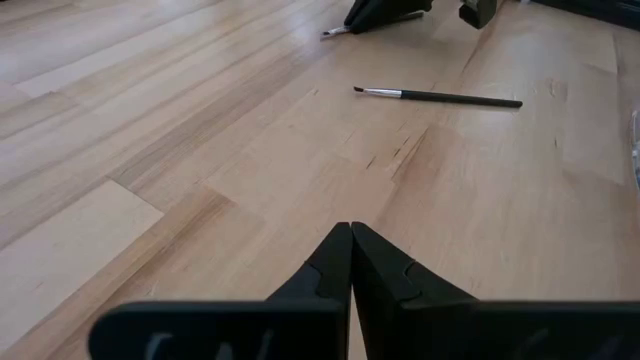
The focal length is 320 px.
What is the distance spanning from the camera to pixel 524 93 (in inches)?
11.41

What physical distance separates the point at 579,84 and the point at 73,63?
0.447 m

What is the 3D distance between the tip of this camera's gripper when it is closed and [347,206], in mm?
73

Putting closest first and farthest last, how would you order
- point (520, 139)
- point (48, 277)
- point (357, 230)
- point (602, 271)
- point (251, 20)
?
point (357, 230), point (48, 277), point (602, 271), point (520, 139), point (251, 20)

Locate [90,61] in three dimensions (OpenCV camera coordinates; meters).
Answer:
(-0.179, -0.094, 0.247)

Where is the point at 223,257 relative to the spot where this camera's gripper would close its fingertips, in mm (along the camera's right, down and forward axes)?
(-57, 16, 44)

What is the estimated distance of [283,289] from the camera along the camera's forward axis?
0.063m

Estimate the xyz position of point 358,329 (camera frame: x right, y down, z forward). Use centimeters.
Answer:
(1.5, 6.3, 13.9)

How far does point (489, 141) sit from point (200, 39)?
257 millimetres

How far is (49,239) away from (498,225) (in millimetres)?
232

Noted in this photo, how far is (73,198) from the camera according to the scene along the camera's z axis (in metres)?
0.166

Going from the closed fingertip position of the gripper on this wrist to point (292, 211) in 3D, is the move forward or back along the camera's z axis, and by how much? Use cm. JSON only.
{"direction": "forward", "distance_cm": 6.7}

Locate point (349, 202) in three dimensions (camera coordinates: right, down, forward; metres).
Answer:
(0.015, 0.011, 0.185)

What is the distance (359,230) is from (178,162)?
0.136 m

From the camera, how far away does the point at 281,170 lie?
19.5cm

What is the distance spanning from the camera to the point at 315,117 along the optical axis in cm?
23.2

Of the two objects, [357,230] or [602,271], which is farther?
[602,271]

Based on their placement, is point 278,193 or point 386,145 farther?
point 386,145

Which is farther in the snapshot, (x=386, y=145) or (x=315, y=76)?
(x=315, y=76)

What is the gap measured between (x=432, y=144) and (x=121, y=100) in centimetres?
21.8

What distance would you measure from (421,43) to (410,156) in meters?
0.177

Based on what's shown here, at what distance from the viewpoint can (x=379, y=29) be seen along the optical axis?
13.52 inches

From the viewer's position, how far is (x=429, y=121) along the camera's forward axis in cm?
24.5

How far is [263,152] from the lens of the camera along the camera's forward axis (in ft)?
0.667

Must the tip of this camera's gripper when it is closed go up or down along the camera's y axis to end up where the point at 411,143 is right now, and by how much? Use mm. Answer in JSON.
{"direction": "up", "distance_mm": 47}

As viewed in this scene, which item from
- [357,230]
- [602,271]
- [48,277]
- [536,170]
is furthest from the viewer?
[536,170]

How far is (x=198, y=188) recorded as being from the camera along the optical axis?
179mm
